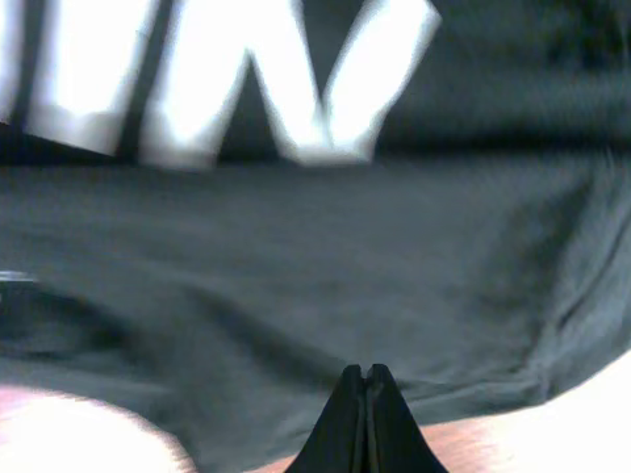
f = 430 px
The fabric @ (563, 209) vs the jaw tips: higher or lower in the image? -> In the image, the fabric @ (563, 209) appears higher than the jaw tips.
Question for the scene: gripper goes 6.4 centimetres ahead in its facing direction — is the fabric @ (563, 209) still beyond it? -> Yes.
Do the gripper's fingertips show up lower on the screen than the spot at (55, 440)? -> No.
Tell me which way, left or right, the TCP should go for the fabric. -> Right for the fabric.
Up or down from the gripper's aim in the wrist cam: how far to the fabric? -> About 0.4 centimetres up.
